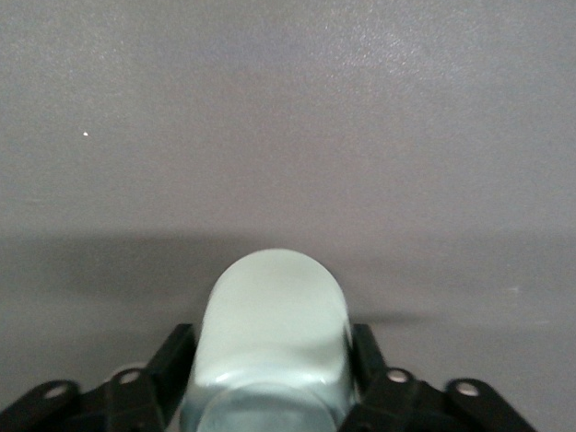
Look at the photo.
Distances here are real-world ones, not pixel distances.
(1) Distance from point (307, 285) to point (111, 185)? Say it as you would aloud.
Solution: eleven centimetres
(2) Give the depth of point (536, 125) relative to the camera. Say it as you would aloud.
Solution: seventeen centimetres
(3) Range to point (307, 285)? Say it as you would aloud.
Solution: fifteen centimetres
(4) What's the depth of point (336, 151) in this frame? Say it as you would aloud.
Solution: seventeen centimetres
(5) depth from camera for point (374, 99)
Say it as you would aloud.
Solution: seventeen centimetres
